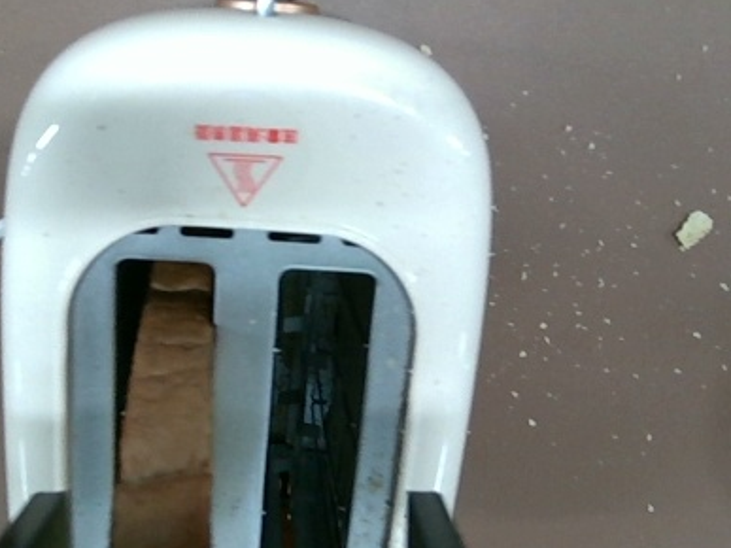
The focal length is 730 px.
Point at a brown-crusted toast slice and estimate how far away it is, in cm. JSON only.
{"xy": [161, 482], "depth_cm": 14.6}
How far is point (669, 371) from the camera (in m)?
0.373
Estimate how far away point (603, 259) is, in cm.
35.5
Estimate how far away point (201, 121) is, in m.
0.171
